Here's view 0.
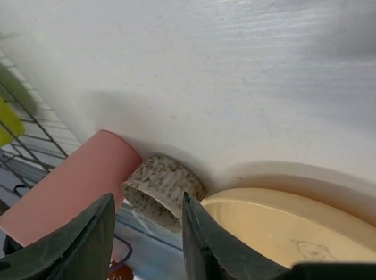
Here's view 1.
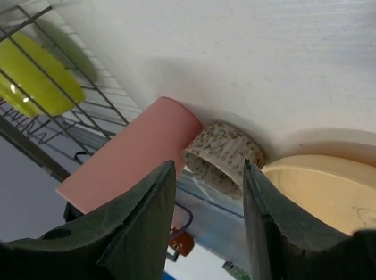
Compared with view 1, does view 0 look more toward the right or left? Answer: right
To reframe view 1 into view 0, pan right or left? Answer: right
